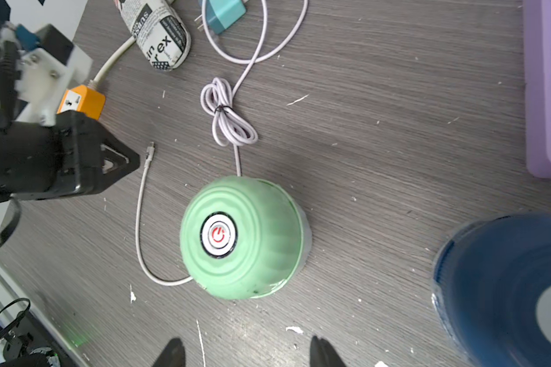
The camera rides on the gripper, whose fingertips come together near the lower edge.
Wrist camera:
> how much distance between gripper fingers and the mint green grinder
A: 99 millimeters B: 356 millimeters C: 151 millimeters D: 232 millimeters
A: 99 millimeters
